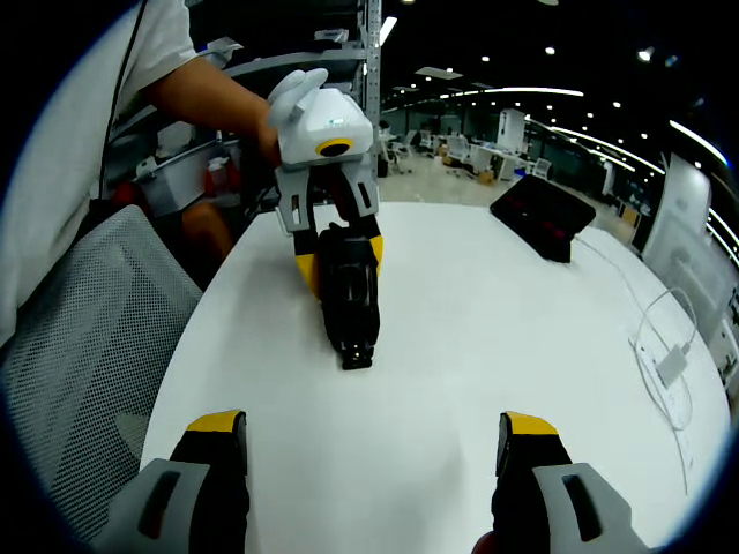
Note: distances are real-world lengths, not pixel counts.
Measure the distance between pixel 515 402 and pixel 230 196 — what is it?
45.28 inches

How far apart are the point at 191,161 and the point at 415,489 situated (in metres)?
1.304

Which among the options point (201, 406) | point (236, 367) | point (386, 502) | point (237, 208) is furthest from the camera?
point (237, 208)

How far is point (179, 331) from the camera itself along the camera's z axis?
9.33 inches

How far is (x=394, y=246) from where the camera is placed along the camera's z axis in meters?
0.350

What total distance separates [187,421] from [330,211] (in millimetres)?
440

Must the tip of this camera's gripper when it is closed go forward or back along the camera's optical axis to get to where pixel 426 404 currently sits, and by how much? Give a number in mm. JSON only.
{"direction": "forward", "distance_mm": 44}

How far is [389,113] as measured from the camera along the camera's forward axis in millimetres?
4421

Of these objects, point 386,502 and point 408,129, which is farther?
point 408,129

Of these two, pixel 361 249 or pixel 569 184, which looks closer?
pixel 361 249

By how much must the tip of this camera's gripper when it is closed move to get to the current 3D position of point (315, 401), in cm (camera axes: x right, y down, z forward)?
(-4.8, 2.0, 4.4)

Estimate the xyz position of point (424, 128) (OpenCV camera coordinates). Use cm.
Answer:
(115.2, -374.1, 452.8)

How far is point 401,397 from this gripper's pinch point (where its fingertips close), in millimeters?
54

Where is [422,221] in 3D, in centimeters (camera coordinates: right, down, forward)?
(8.9, -13.3, 42.7)

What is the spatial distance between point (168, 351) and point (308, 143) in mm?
276

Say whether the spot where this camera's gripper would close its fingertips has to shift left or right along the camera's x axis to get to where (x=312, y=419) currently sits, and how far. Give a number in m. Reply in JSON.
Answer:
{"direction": "left", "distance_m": 0.048}

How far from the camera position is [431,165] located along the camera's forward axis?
3992mm

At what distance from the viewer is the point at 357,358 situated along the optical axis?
19.1 centimetres

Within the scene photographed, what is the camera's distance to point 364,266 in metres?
0.180

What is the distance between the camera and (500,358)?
200mm

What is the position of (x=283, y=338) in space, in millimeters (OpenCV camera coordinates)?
(-85, 42, 216)

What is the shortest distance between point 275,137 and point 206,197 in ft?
3.429

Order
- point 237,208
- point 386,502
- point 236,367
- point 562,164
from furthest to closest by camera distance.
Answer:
point 562,164 → point 237,208 → point 236,367 → point 386,502

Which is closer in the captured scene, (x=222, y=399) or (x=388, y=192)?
(x=222, y=399)

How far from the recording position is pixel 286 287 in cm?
27.5

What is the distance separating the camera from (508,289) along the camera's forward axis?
280 millimetres

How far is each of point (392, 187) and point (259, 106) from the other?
9.784ft
